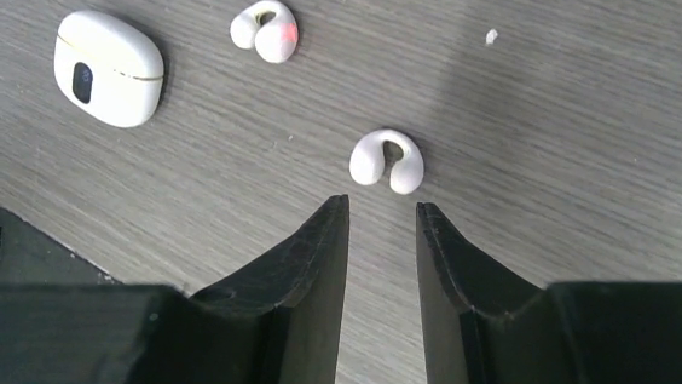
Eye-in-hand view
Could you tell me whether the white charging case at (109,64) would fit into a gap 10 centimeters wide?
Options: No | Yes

Yes

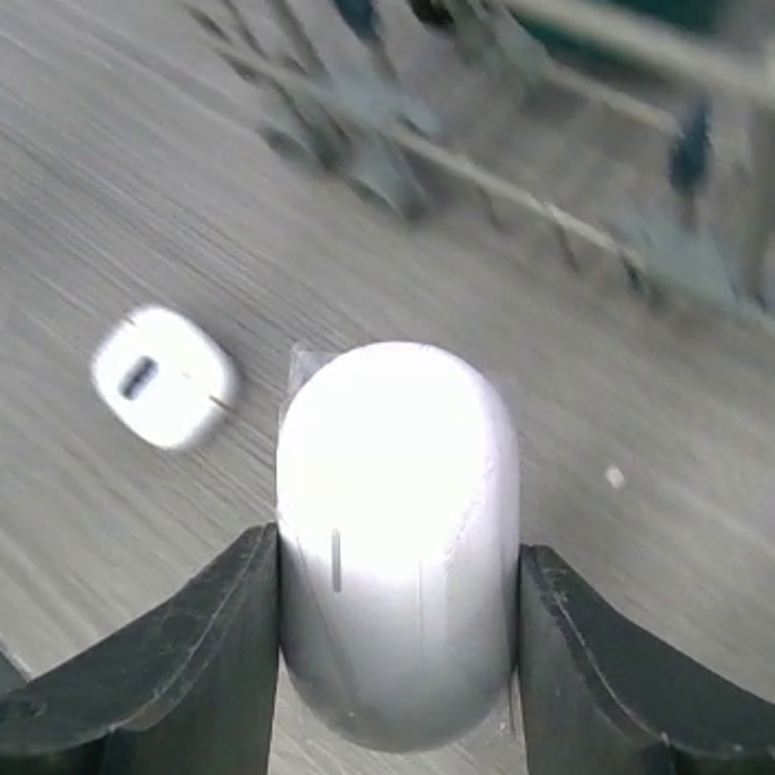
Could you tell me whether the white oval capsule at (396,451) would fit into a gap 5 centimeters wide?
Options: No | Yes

Yes

